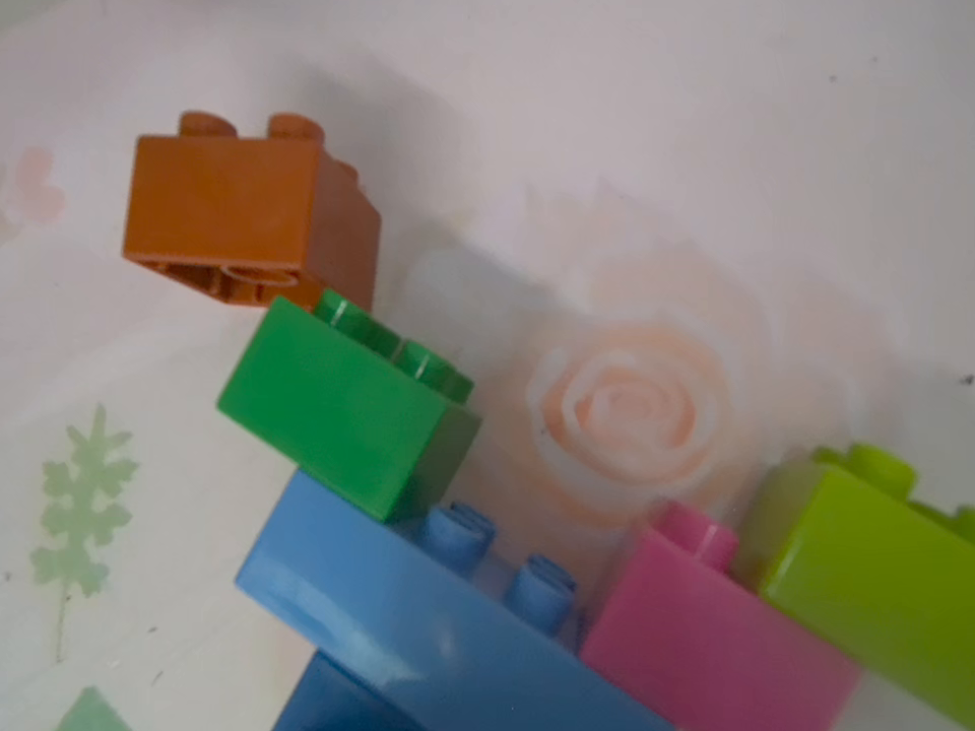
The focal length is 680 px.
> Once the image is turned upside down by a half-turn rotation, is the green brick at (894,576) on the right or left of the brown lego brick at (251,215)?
left
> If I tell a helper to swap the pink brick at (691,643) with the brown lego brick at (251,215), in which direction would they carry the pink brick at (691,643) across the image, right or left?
left
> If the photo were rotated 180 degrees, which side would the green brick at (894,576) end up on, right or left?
left
